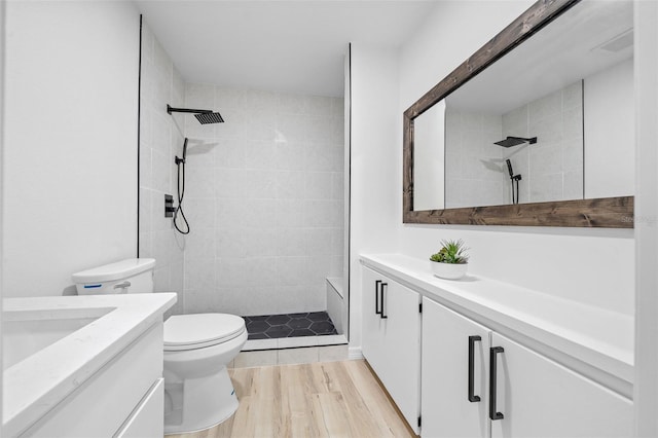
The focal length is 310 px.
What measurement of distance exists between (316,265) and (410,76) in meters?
1.90

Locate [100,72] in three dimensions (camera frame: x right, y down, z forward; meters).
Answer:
(-1.11, -0.71, 1.49)

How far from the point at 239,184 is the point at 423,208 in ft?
5.89

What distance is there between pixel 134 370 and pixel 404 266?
1300 millimetres

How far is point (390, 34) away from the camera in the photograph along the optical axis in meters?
2.11

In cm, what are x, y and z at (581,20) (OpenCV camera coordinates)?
(81, -64, 99)

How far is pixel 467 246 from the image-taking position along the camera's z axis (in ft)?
5.01

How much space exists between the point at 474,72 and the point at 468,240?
816mm

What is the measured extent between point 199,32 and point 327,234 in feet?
6.49

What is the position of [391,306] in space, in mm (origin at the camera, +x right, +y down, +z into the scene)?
(329, 465, 1621)

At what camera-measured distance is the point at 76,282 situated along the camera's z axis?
1246 mm

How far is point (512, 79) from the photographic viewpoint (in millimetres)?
1287

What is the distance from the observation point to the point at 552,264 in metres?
1.06

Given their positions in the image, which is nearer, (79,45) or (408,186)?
(79,45)

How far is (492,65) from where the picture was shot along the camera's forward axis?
1.38 metres

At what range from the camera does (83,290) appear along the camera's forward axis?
1.25 meters

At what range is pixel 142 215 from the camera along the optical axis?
6.35ft

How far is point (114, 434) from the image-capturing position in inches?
22.8

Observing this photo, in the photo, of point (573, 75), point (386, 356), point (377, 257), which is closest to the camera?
point (573, 75)

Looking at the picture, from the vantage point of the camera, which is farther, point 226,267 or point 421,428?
point 226,267

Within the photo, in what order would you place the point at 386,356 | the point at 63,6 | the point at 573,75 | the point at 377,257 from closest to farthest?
the point at 573,75, the point at 63,6, the point at 386,356, the point at 377,257

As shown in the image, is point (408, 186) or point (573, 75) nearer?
point (573, 75)

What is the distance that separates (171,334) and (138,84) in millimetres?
1504
